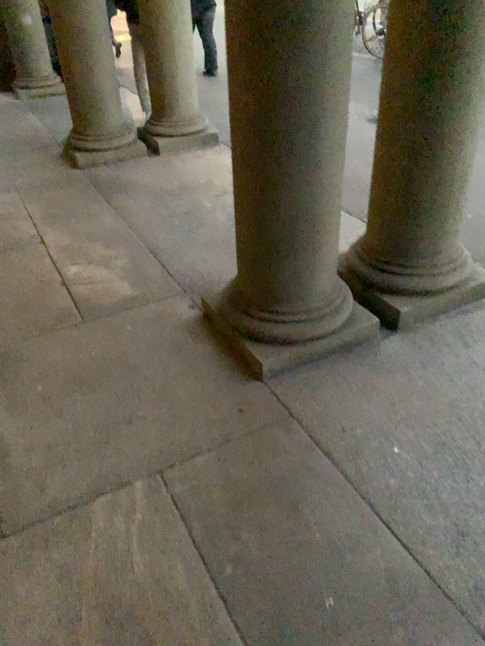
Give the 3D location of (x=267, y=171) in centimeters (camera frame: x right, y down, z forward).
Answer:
(9, -50, 184)

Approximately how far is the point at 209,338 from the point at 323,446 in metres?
0.76

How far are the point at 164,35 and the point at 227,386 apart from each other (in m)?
3.44

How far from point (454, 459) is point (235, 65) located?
4.75ft

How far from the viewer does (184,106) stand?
4527 millimetres

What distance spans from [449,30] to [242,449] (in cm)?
162

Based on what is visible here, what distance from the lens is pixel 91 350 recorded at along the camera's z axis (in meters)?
2.30

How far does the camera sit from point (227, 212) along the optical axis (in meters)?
3.44

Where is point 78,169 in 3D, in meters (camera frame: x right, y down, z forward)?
(-1.30, -1.18, 4.30)

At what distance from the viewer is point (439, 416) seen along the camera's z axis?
192cm

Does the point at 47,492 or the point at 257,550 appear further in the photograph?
the point at 47,492

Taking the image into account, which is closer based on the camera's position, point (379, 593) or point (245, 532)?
point (379, 593)

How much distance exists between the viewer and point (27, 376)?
85.7 inches

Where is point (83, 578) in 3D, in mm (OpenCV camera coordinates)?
(-427, 708, 1451)

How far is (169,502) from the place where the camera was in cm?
165

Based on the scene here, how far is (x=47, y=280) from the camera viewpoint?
9.27ft

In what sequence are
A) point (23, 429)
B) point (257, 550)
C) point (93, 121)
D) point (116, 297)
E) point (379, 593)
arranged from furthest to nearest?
1. point (93, 121)
2. point (116, 297)
3. point (23, 429)
4. point (257, 550)
5. point (379, 593)

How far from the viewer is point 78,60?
4.03 meters

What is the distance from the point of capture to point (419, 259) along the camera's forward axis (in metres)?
2.37

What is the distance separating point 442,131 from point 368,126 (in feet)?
0.97

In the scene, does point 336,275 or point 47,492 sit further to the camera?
point 336,275

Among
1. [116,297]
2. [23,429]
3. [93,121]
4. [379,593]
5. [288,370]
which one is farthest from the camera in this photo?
[93,121]

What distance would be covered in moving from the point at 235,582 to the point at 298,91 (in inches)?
57.3
